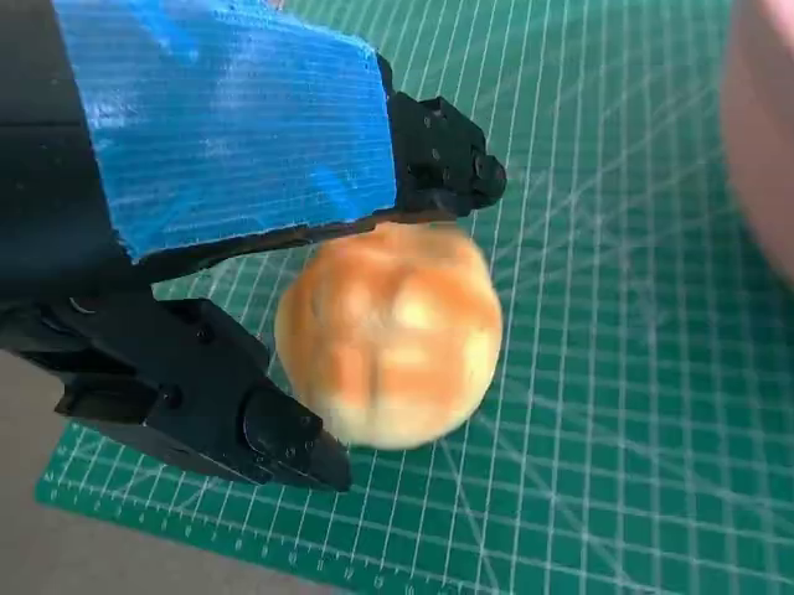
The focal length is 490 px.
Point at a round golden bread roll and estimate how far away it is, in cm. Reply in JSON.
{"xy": [386, 336], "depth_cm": 13.3}
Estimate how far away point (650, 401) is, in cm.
15.6
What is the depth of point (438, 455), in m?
0.160
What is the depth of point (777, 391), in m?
0.150
